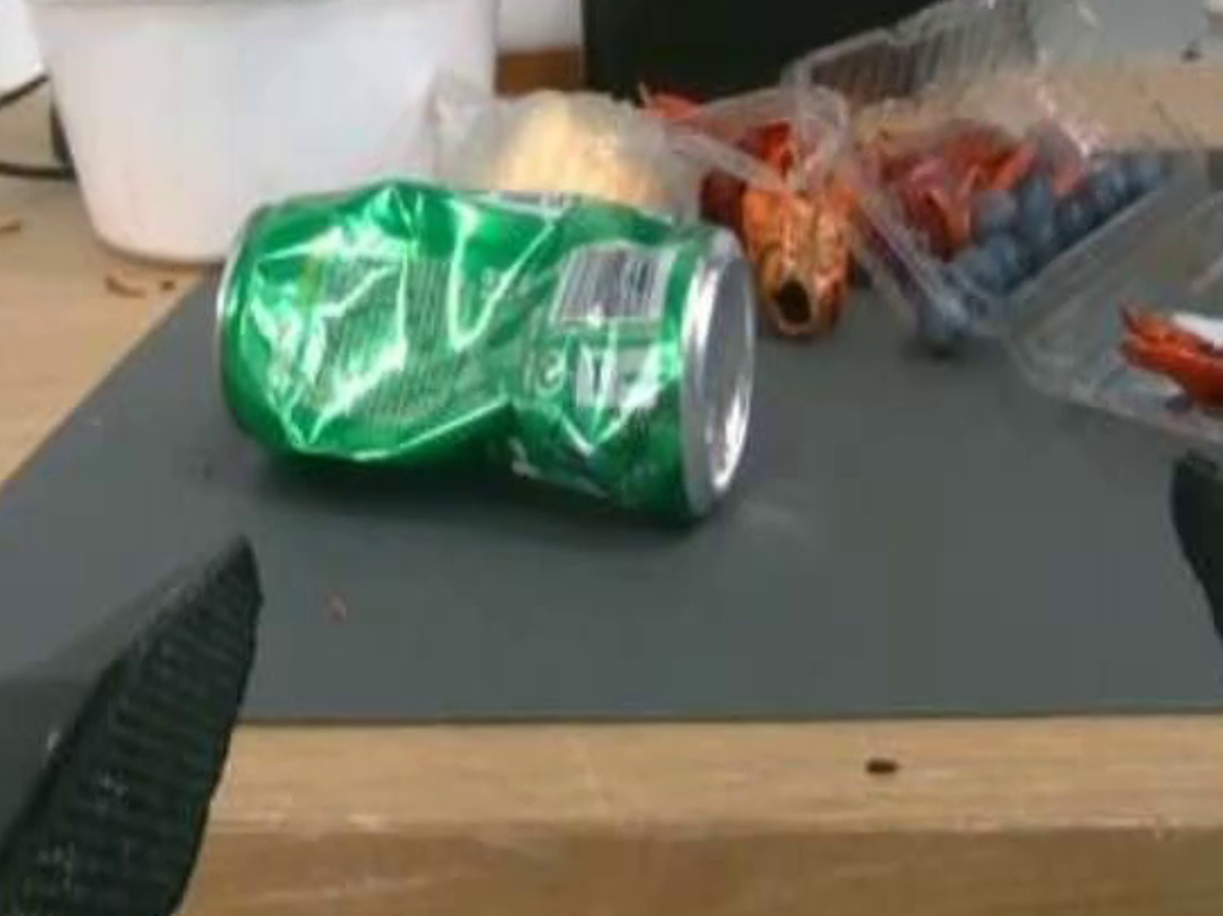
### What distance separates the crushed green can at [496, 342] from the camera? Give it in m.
Roughly 0.290 m.

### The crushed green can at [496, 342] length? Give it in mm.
Roughly 145 mm.

